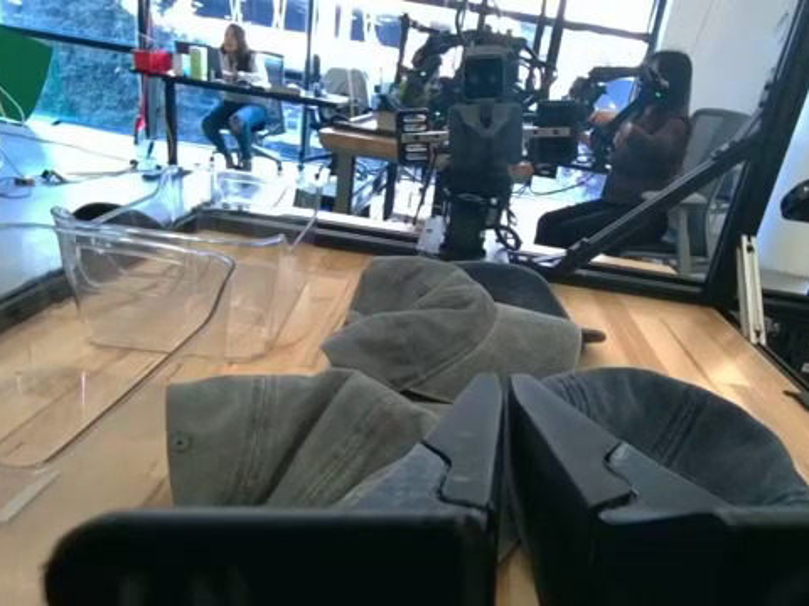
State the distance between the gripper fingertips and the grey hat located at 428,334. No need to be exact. 33 centimeters
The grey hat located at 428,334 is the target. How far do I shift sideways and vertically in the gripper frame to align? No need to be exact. 3 centimeters to the left; 11 centimeters down
